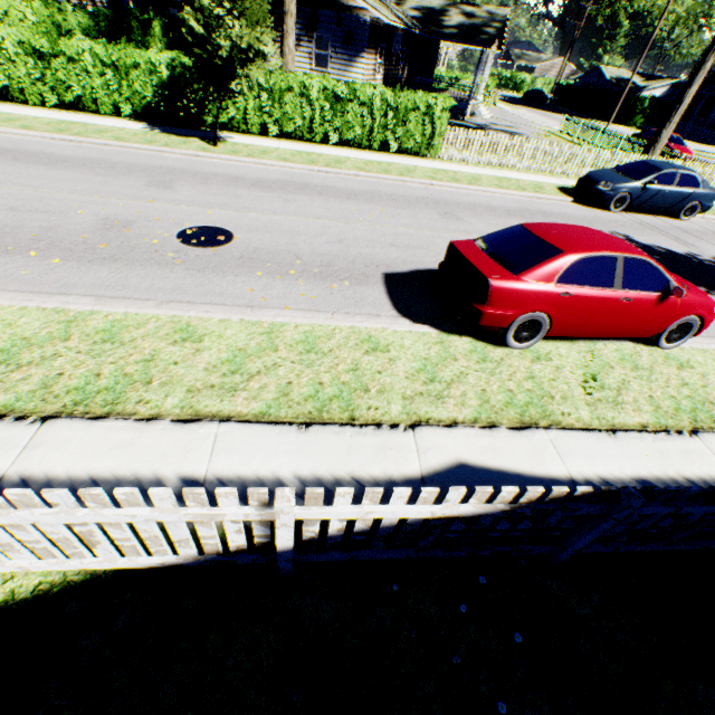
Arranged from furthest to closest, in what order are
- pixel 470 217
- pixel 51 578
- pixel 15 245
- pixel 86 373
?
pixel 470 217 > pixel 15 245 > pixel 86 373 > pixel 51 578

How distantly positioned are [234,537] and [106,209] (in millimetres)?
8380

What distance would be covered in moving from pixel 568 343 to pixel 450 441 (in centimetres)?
339

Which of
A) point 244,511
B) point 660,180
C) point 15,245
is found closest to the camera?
point 244,511

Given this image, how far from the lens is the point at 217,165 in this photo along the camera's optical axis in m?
11.3

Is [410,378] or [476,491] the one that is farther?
[410,378]

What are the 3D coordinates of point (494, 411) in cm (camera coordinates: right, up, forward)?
(181, -72, 472)

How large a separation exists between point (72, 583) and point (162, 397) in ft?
6.21

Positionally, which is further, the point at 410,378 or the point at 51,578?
the point at 410,378

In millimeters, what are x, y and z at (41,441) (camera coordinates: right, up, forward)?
(-3167, -847, 3588)

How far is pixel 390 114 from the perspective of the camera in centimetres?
1459

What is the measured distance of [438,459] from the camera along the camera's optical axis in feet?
13.3

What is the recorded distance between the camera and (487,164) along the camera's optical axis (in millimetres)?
16406

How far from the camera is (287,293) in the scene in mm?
6391

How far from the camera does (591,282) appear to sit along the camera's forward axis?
537 centimetres

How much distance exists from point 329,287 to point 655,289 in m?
5.35

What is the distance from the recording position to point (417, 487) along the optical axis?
148 inches

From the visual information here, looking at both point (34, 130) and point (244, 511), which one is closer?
point (244, 511)

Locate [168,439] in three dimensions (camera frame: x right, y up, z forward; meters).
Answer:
(-2.01, -0.87, 3.79)

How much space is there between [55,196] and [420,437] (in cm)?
967

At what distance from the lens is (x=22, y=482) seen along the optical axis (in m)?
3.28

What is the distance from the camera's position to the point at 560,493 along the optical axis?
8.51ft

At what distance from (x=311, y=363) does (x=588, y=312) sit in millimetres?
4329
